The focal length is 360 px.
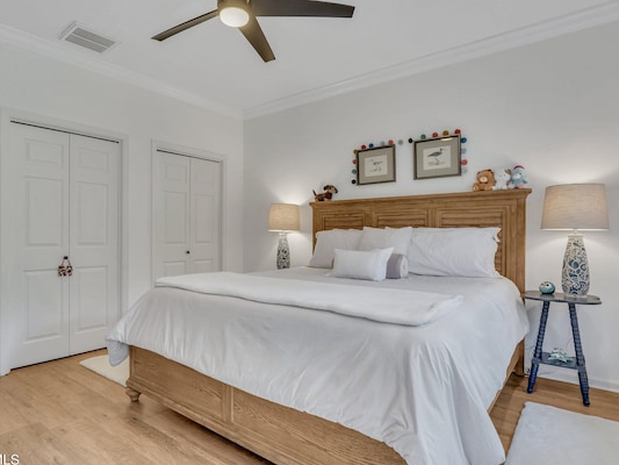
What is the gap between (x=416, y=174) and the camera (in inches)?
135

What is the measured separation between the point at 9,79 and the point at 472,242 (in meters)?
3.79

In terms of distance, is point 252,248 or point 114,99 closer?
point 114,99

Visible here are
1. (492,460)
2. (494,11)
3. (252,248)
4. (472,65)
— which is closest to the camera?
(492,460)

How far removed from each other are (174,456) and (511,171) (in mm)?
2998

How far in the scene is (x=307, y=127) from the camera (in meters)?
4.17

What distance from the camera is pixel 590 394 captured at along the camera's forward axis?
2529mm

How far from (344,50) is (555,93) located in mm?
1672

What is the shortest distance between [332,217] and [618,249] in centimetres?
233

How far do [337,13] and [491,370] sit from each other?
6.50ft

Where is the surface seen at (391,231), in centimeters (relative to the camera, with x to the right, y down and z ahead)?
(69, 0, 305)

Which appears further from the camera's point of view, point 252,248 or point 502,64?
point 252,248

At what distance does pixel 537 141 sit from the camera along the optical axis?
9.36 ft

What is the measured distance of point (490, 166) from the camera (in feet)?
10.0

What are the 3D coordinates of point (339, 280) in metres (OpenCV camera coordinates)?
(0.21, 0.34, 2.57)

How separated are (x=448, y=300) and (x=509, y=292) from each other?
3.79 feet

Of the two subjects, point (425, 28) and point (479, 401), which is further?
point (425, 28)

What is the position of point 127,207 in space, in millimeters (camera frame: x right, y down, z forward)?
(-1799, -245, 3515)

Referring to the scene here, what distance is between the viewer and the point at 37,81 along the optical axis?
293 cm

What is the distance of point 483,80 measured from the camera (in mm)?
3077

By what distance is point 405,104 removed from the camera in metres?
3.48

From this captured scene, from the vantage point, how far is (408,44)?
10.0ft

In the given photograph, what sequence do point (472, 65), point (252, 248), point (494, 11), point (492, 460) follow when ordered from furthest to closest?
point (252, 248), point (472, 65), point (494, 11), point (492, 460)
